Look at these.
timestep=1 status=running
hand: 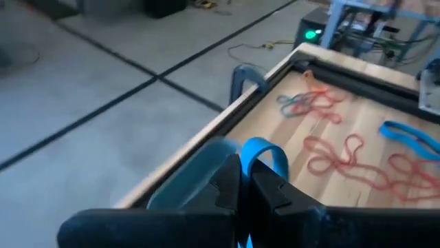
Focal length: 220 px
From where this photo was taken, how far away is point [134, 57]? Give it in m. Around 2.29 m
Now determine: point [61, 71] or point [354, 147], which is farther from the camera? Point [61, 71]
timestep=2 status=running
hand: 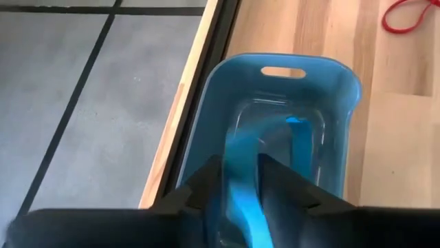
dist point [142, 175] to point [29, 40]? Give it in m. Around 1.64 m
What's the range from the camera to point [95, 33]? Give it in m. Around 1.64 m
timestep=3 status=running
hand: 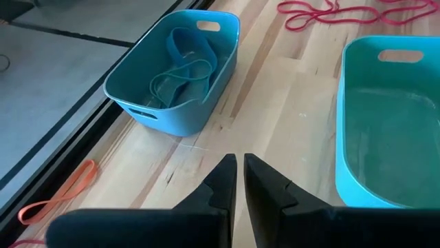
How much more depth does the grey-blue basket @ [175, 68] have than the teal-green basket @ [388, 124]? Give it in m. Around 0.08 m
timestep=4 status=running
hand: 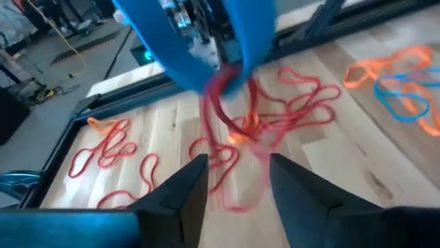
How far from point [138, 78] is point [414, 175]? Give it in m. Around 0.53 m
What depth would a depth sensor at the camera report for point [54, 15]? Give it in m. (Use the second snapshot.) Around 1.84 m
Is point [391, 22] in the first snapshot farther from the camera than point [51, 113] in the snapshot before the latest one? Yes
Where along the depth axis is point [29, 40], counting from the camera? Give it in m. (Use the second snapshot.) Around 1.83 m
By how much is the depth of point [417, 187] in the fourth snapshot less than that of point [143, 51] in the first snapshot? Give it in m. 2.19 m
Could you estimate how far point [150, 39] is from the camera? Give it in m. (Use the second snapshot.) Around 1.47 m
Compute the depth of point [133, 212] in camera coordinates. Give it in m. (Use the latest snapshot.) Around 0.03 m
